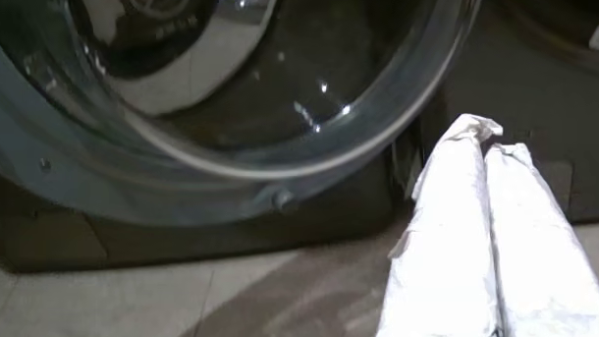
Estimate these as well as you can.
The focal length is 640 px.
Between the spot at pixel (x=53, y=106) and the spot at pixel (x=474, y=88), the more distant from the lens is the spot at pixel (x=474, y=88).
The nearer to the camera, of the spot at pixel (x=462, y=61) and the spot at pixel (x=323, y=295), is the spot at pixel (x=462, y=61).
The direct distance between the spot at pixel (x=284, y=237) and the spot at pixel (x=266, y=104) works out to 0.263 metres.
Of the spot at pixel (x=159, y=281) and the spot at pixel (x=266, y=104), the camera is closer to the spot at pixel (x=266, y=104).
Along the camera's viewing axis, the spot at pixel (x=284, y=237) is 1.056 metres out.
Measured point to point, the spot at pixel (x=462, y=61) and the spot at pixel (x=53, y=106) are 0.496 metres apart.
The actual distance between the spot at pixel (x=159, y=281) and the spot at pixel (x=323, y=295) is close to 0.276 metres.
